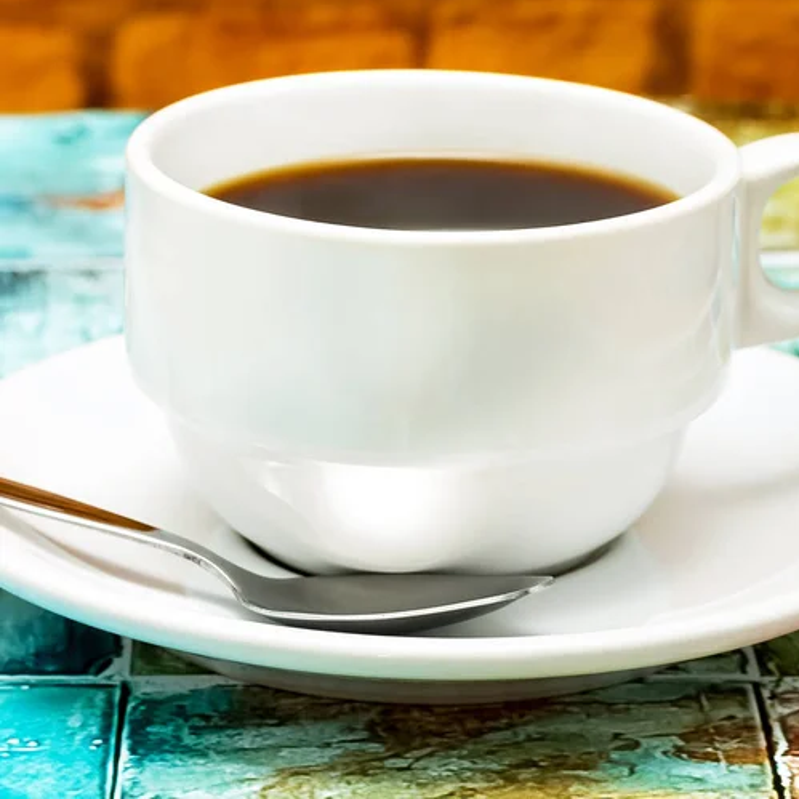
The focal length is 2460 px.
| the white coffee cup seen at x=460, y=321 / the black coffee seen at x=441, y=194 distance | 7 centimetres |
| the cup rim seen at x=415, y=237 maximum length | 8 centimetres |
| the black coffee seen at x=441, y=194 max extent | 7 centimetres |
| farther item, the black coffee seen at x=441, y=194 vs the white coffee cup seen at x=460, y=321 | the black coffee |
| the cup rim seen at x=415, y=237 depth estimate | 31 centimetres |
